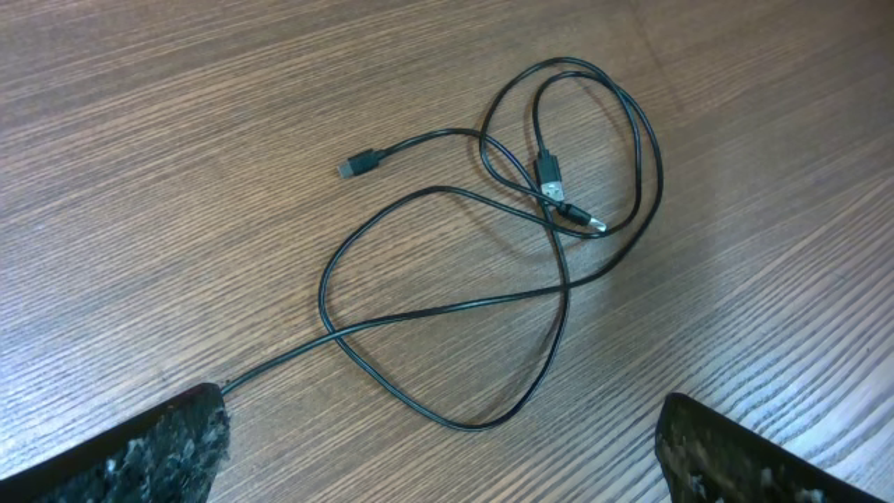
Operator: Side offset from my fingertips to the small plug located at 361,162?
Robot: For the fingers to line up with the small plug located at 361,162, the hand should shift 4.9 cm left.
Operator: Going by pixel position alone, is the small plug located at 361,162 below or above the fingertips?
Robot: The small plug located at 361,162 appears above the fingertips in the photo.
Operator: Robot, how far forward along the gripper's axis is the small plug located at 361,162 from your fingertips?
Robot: The approach depth from the fingertips to the small plug located at 361,162 is about 18.2 cm.
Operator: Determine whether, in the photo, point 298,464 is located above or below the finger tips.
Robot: In the photo, point 298,464 is below the finger tips.
